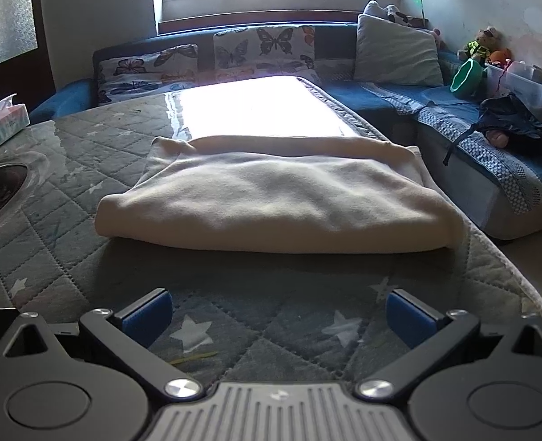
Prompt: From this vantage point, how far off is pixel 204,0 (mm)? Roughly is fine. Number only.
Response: 2149

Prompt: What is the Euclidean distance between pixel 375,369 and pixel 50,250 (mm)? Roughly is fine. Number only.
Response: 274

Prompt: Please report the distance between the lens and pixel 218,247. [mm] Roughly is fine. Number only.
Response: 232

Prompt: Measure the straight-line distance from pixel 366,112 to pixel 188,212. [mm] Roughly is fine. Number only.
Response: 1456

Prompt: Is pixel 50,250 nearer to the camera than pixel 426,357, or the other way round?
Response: pixel 426,357

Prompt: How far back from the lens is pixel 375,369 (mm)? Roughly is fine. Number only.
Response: 159

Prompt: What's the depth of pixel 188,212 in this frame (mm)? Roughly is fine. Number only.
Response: 236

